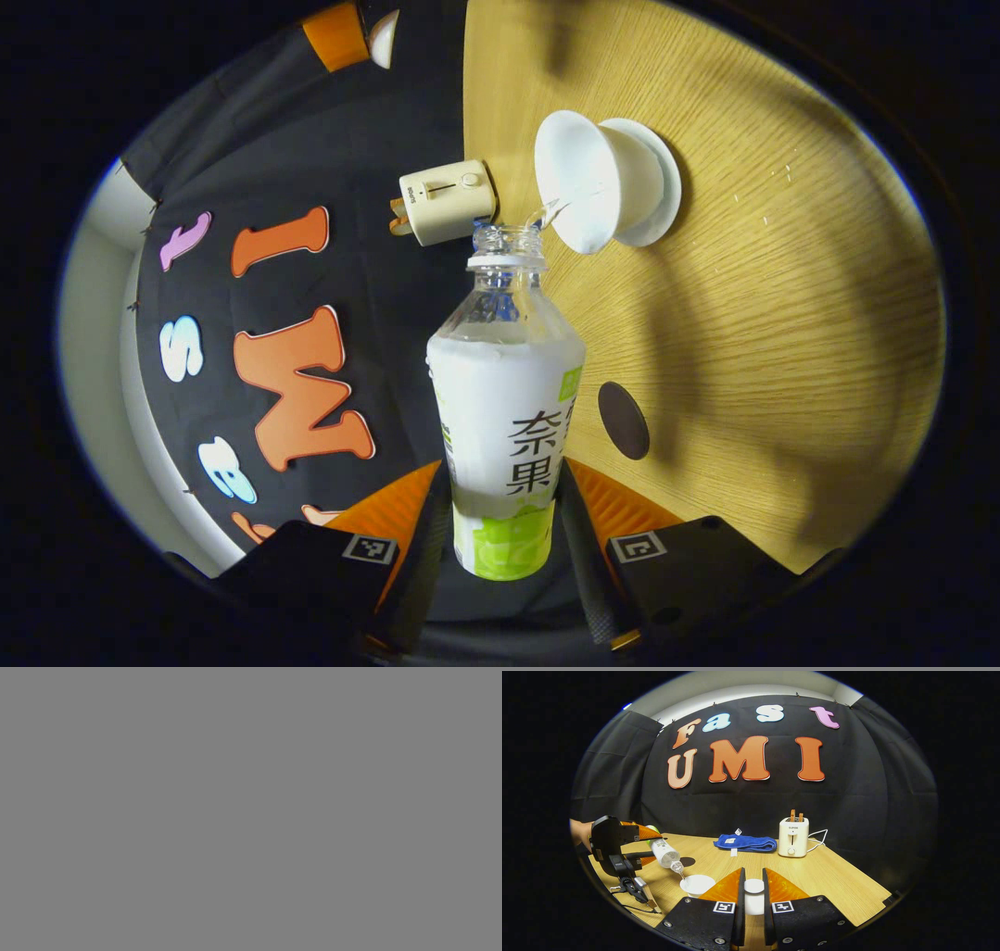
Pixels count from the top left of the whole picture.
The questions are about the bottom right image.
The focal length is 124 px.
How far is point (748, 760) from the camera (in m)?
0.650
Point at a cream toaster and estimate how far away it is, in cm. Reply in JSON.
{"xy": [793, 838], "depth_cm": 45.5}
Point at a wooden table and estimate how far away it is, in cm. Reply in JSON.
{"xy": [833, 881], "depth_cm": 25.1}
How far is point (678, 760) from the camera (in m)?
0.743
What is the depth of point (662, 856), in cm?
21.4
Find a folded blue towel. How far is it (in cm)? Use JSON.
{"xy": [745, 843], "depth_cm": 60.5}
